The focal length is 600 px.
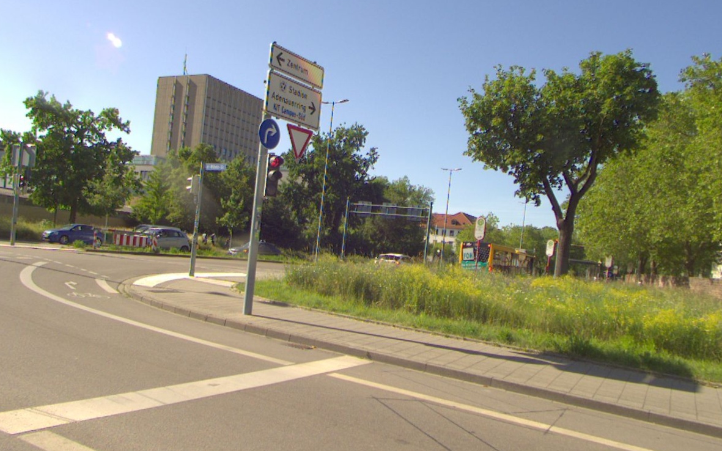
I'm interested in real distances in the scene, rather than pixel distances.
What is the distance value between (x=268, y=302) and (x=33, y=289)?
5190 millimetres

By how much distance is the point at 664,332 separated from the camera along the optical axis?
38.9ft

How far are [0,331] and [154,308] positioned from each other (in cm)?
467

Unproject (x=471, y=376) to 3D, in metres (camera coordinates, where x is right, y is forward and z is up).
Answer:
(1.60, 8.87, -2.13)

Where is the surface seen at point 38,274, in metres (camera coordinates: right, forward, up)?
(-8.52, 15.27, -1.22)

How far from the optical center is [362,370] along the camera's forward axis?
28.2ft

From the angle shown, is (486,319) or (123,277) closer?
(486,319)

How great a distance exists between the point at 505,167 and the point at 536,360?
1873 centimetres

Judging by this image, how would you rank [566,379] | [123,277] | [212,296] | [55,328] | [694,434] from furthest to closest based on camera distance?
1. [123,277]
2. [212,296]
3. [566,379]
4. [55,328]
5. [694,434]

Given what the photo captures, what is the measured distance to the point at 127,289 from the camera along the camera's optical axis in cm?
1422

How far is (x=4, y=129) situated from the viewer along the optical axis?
163 feet

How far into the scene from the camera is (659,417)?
7.77m

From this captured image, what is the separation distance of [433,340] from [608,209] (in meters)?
47.3

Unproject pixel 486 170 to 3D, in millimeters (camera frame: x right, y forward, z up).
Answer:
(5863, 29286, 2498)

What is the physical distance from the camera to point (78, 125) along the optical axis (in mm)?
54243

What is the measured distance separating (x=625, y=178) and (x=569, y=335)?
152ft

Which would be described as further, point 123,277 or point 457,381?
point 123,277

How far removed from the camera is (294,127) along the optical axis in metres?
12.5

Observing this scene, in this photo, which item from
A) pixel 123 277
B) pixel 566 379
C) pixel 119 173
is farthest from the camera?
pixel 119 173

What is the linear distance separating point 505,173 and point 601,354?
16011mm

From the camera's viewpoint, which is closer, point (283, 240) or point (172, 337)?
point (172, 337)

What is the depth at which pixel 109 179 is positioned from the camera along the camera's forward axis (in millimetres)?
44838

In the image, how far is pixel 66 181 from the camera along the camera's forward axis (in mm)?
48054
